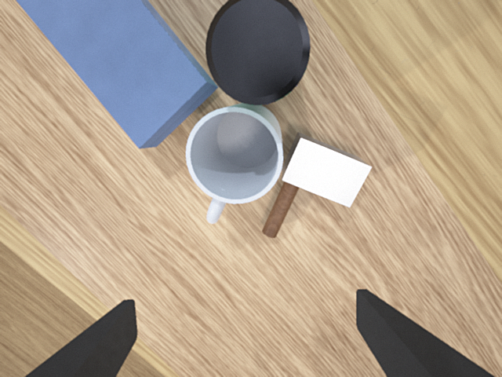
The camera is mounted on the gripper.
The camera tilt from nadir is 18 deg.
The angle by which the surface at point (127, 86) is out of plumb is 81 deg.
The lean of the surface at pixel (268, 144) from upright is 90 deg.
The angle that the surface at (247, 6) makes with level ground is 0 deg.
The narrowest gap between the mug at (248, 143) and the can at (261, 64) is 0.005 m.
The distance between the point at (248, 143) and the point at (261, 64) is 0.145 m.
